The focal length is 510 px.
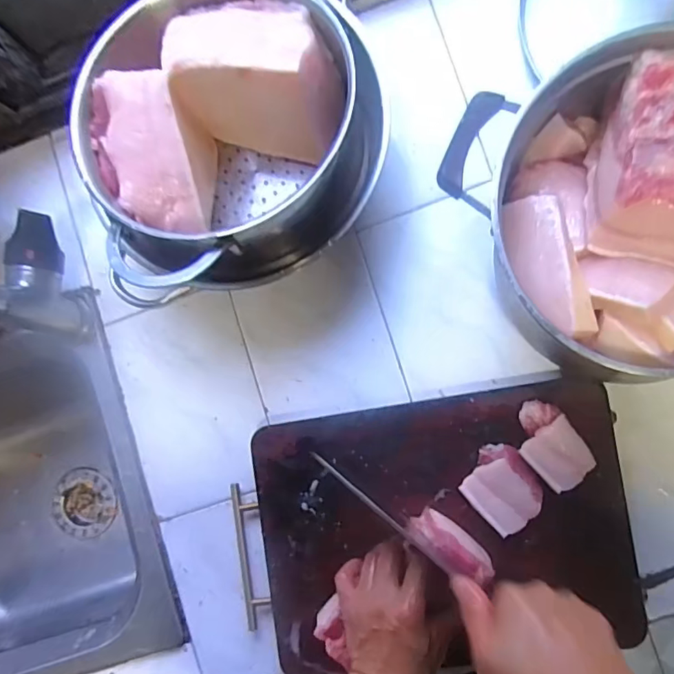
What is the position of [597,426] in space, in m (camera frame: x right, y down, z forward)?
(0.241, 0.084, 0.433)

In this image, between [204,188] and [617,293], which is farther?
[204,188]

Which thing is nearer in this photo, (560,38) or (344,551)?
(344,551)

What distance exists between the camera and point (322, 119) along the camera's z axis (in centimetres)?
53.3

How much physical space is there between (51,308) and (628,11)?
66.0 cm

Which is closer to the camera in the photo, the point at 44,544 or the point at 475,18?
the point at 475,18

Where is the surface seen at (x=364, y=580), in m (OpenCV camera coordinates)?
(0.023, 0.203, 0.392)

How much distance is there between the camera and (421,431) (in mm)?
474

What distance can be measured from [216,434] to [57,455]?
40.8cm

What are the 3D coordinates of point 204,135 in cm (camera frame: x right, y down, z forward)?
(-12.4, -18.8, 56.0)

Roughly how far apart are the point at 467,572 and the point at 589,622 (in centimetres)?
12.4

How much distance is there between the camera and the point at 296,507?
0.489 metres

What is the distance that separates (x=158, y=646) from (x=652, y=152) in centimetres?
63.0

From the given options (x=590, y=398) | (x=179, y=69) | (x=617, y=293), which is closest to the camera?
(x=617, y=293)

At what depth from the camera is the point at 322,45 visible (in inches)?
20.30

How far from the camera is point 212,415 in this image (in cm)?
55.1

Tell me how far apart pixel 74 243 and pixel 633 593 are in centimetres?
68.8

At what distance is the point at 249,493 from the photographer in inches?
20.70

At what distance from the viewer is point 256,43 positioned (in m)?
0.499

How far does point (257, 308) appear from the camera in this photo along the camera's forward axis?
0.568 metres

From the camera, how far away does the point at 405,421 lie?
0.479 meters

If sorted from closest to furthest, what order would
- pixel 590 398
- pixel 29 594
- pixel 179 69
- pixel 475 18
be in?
pixel 590 398 < pixel 179 69 < pixel 475 18 < pixel 29 594
